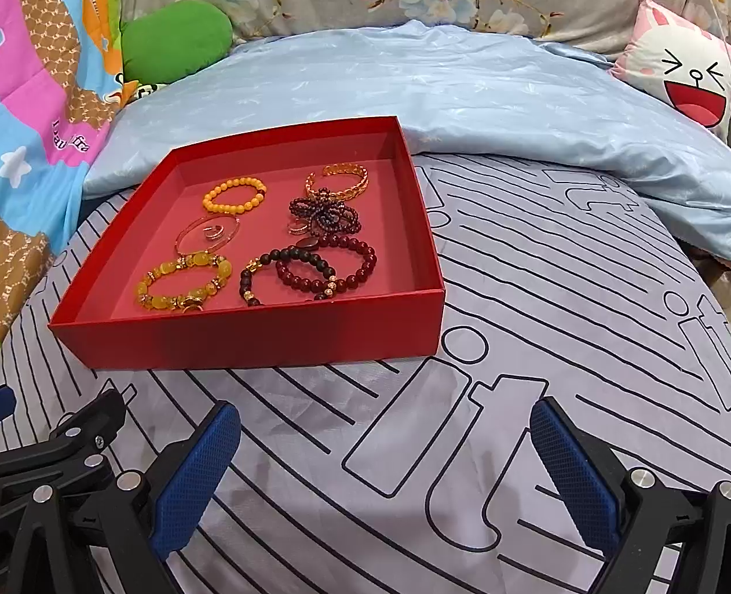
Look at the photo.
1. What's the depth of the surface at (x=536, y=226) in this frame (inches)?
about 10.2in
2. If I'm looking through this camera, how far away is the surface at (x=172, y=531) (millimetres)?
about 57mm
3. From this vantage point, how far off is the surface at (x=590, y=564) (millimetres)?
about 102mm
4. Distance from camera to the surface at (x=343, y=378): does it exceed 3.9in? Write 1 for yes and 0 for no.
1
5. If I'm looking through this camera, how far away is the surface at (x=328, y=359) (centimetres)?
about 18.5cm
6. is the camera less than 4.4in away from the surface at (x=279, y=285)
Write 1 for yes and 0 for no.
0
